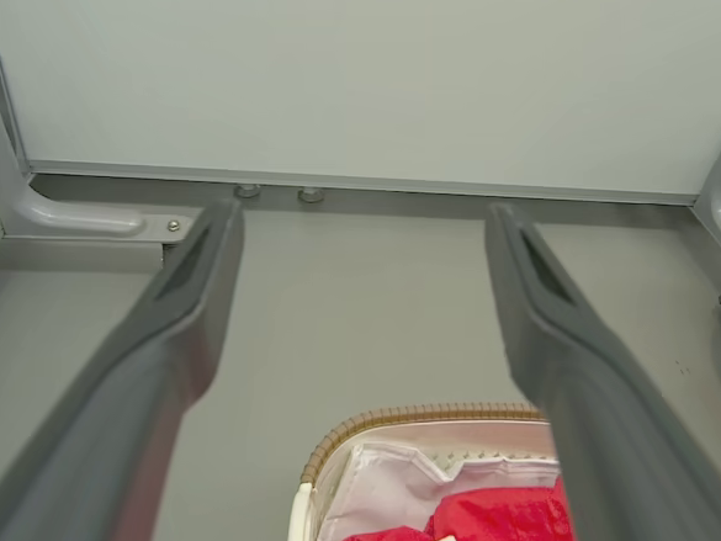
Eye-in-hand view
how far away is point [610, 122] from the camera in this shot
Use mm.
Approx. 768 millimeters.
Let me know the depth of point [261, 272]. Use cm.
Approx. 76.5 centimeters.
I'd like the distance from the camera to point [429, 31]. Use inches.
Approx. 26.3 inches.
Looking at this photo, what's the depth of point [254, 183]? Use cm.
Approx. 79.6 centimeters.
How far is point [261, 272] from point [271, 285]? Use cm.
Approx. 2.5 centimeters.
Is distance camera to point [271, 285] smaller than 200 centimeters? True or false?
True.
